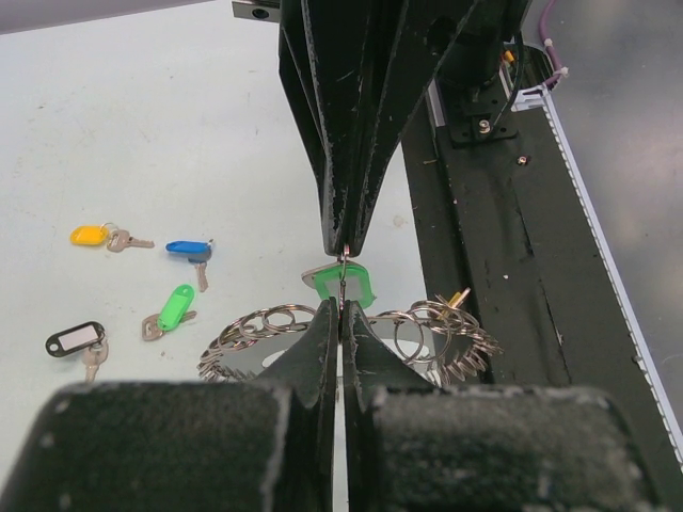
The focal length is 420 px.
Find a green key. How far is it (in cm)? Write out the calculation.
Pixel: (178, 303)
Opposite edges: (162, 330), (189, 285)
Apparent size = √((189 - 162)² + (330 - 285)²) = 52 px
Real size ≈ 4.9 cm
Distance = focal length × real size / apparent size = 420 × 4.9 / 52 = 39.6 cm
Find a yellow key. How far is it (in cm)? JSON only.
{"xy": [86, 235], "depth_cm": 44.5}
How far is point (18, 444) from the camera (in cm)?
36.2
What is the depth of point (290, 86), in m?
0.158
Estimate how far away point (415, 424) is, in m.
0.033
